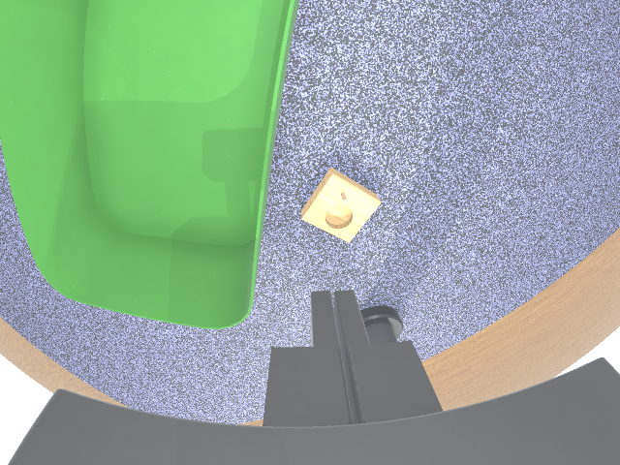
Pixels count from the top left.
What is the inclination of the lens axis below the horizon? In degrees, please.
57°
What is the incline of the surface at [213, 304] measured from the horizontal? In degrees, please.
90°
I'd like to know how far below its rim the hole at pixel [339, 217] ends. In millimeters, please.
9 mm
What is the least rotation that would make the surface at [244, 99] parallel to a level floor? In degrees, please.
0°
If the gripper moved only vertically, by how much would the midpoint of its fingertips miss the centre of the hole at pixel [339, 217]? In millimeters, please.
79 mm
